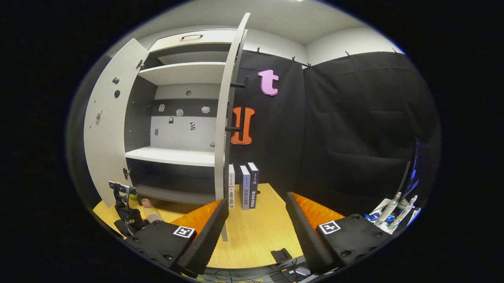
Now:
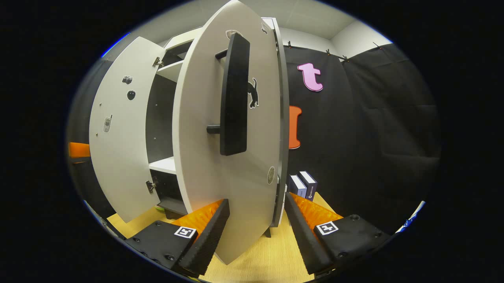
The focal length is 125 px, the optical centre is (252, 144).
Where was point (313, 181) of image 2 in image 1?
[256, 169]
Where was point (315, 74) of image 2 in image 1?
[273, 80]
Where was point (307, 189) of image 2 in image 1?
[251, 175]
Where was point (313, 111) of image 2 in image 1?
[265, 113]
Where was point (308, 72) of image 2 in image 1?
[266, 77]
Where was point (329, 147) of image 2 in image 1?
[278, 144]
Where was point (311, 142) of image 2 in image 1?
[262, 139]
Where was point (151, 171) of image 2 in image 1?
[127, 159]
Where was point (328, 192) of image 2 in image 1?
[277, 183]
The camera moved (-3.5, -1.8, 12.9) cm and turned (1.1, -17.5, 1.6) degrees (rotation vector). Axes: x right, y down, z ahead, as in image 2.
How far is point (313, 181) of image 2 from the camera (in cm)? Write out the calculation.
In image 1: (256, 169)
Lens distortion: too large to triangulate
Depth by eye ≈ 42.3 cm
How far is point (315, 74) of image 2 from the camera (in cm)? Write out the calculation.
In image 1: (273, 80)
Lens distortion: too large to triangulate
Depth by eye ≈ 69.9 cm
